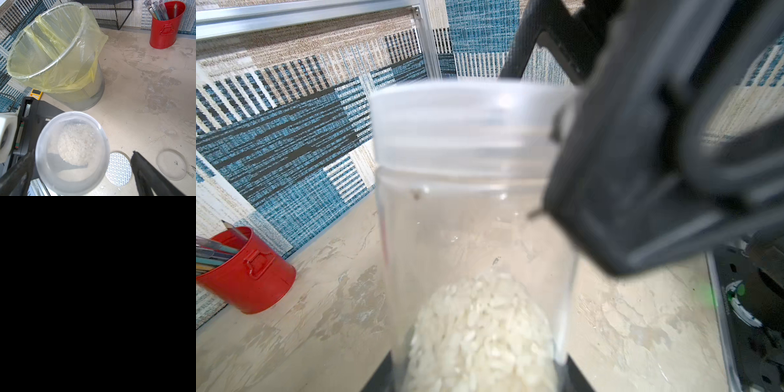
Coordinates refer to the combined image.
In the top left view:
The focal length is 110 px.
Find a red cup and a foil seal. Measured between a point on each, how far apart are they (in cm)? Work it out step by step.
Red cup: pixel (165, 33), depth ≈ 39.9 cm
Foil seal: pixel (119, 169), depth ≈ 33.9 cm
Offset across the image ≈ 46.2 cm
Depth offset = 39.9 - 33.9 = 6.0 cm
Total distance = √(offset across the image² + depth offset²) = √(46.2² + 6.0²) = 46.6 cm
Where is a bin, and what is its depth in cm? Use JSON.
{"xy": [60, 59], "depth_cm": 23.0}
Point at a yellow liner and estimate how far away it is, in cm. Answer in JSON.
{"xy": [80, 33], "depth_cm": 23.6}
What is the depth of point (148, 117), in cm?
37.1
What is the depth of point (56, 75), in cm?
25.3
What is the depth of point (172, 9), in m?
0.393
